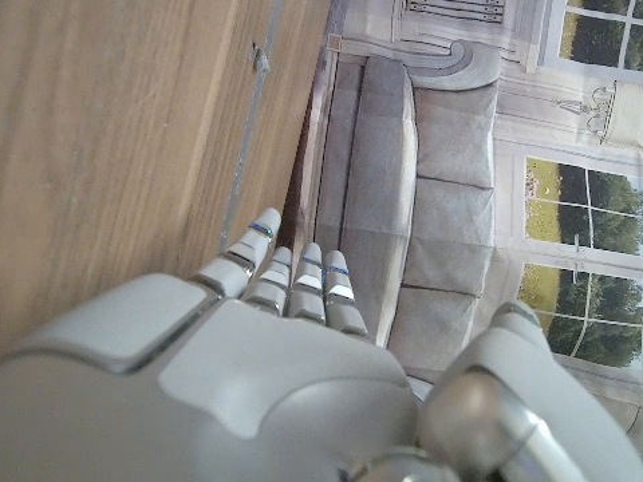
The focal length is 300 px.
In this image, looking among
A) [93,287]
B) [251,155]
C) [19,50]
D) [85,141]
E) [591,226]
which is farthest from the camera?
[591,226]

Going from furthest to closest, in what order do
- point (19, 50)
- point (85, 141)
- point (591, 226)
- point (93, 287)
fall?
point (591, 226) > point (93, 287) > point (85, 141) > point (19, 50)

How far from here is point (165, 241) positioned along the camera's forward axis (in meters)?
0.20

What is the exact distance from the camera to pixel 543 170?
0.53 meters

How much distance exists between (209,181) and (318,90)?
411mm

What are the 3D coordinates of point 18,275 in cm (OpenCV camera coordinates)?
(-9.7, 1.1, 11.1)

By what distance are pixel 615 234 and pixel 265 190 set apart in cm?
63.8

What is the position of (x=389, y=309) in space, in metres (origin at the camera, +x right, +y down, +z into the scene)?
(0.132, 0.122, 0.552)

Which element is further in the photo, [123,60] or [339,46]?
[339,46]

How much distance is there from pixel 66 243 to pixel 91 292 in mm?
28

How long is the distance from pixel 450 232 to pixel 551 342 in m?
0.28

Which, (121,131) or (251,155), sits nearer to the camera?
(121,131)

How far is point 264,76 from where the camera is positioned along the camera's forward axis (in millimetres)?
308

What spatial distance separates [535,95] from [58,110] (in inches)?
27.66

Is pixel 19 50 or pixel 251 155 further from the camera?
pixel 251 155

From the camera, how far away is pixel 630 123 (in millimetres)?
525

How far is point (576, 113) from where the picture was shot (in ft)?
1.76

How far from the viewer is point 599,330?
0.48 meters

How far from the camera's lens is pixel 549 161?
1.741 ft

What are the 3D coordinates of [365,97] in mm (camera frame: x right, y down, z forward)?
(86, -252, 566)

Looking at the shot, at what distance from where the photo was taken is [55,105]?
0.365 ft

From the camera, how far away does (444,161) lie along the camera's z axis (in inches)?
21.04

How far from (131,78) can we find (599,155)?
75.4 centimetres
